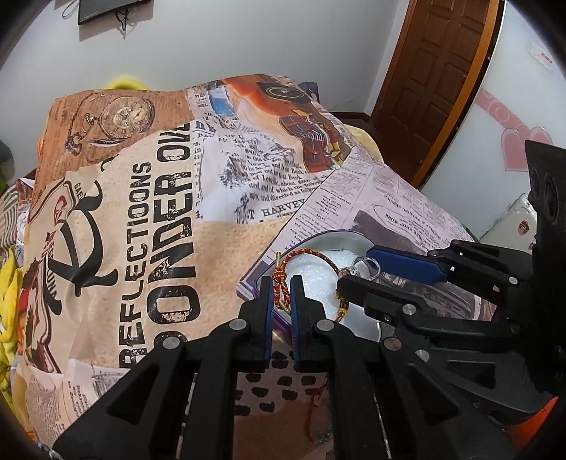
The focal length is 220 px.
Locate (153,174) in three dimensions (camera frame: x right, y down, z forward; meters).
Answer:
(-0.142, -0.058, 0.201)

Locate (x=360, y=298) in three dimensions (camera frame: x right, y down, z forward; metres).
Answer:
(0.044, 0.040, 0.114)

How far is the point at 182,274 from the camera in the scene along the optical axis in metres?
0.14

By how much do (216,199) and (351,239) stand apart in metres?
0.12

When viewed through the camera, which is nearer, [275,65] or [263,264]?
[263,264]

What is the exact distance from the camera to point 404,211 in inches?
9.46

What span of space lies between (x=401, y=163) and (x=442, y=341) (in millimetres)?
1879

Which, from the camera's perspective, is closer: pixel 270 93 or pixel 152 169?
pixel 152 169

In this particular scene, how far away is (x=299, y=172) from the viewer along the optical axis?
0.907 feet

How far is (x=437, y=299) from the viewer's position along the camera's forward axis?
16.2 cm

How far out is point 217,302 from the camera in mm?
153

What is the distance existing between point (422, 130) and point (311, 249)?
1.89 meters

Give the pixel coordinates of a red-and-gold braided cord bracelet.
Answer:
(311, 255)

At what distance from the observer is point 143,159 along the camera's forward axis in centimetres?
20.3

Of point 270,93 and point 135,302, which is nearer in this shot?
point 135,302

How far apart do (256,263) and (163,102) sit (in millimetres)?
514

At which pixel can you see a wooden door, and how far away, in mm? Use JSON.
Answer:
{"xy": [435, 71], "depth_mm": 1057}

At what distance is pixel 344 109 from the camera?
5.794 feet

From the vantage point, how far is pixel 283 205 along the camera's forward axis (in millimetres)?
225
